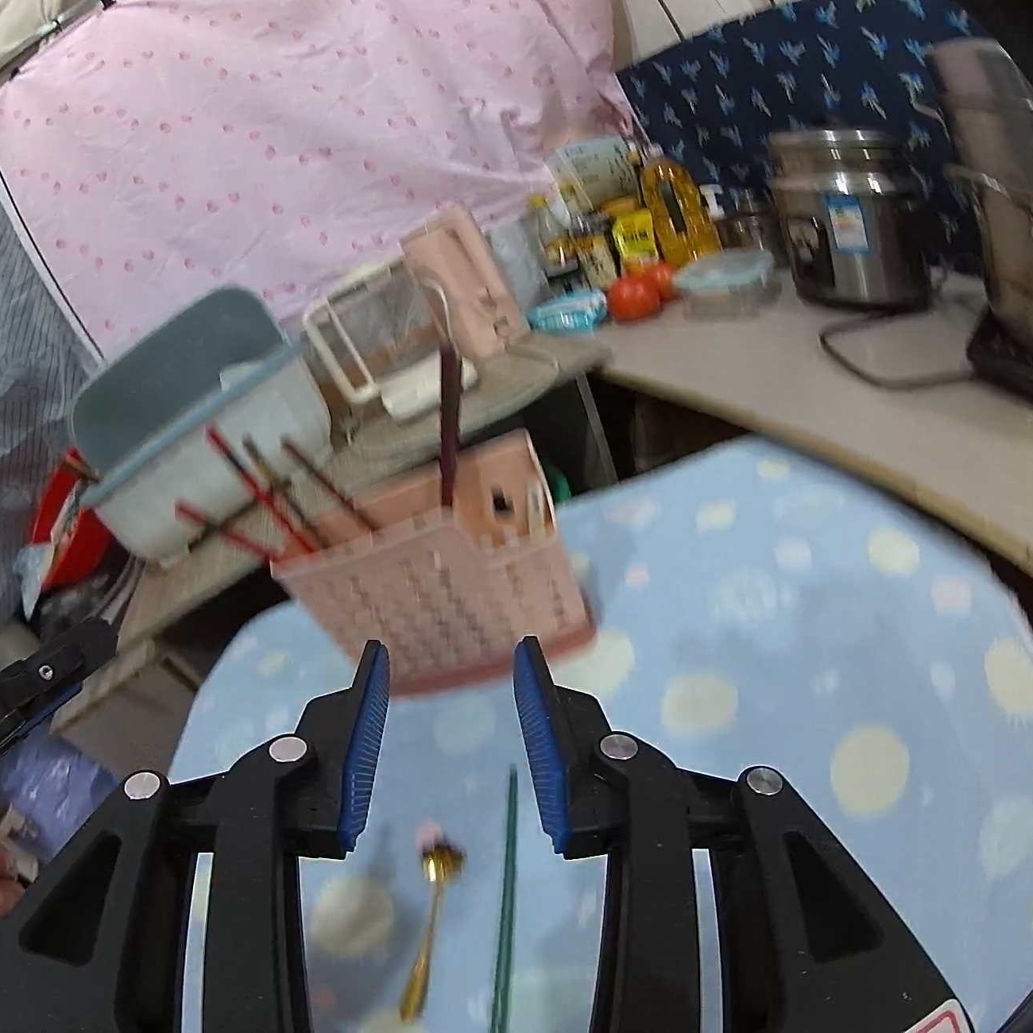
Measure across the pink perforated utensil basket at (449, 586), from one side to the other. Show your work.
True size ≈ 15.7 cm
Edge pixels: (391, 480), (468, 683)
Size in pixels = √((468 - 391)² + (683 - 480)²) = 217 px
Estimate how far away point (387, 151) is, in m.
0.707
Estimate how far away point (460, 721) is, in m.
0.332
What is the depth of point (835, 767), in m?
0.182
